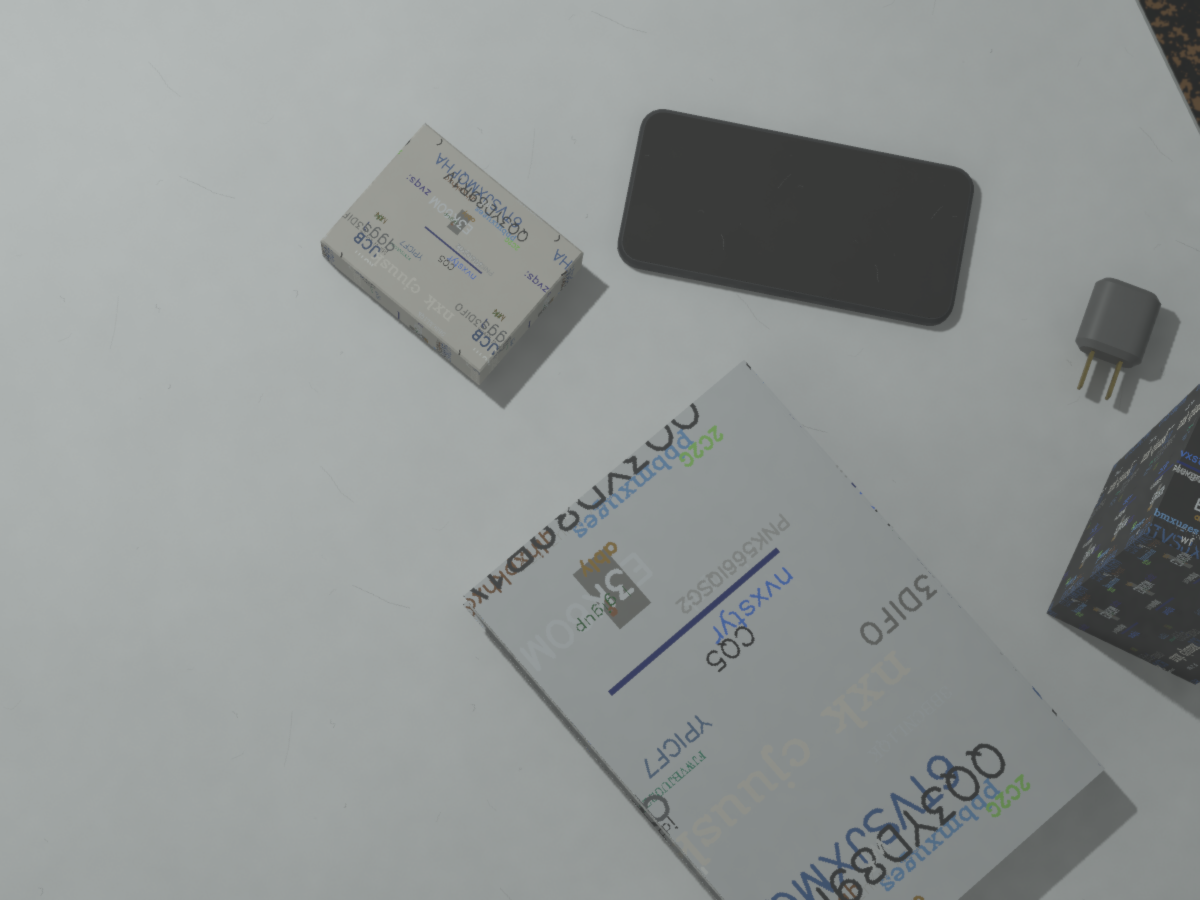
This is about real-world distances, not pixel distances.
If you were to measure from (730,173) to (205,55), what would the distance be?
0.233 metres

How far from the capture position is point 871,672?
4.594 feet

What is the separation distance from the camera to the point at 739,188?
4.771ft

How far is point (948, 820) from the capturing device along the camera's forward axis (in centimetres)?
139.0

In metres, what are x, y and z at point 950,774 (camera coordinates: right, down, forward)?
(0.145, 0.134, 1.394)

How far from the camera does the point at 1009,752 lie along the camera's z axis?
1397 millimetres

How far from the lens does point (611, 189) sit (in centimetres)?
146.0

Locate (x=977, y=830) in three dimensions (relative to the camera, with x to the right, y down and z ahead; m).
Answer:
(0.155, 0.157, 1.390)

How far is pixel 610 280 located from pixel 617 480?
95 mm

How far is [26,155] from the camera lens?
1451 mm

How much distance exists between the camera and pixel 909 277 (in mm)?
1450

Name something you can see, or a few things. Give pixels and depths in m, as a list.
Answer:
- box [451,253]: 1.423 m
- phone [796,217]: 1.453 m

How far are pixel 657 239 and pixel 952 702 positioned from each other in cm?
23.5

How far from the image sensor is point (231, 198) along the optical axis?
1.451m

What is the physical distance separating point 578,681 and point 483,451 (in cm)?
11.1
